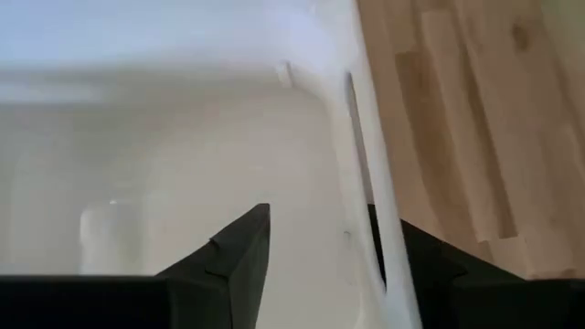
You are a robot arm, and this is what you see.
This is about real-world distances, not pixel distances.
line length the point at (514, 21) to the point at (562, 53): 67 mm
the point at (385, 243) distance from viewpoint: 84 mm
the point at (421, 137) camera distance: 344 mm
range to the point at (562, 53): 348 mm
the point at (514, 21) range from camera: 360 mm
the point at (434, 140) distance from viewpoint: 342 mm
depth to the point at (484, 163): 333 mm
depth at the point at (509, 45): 355 mm
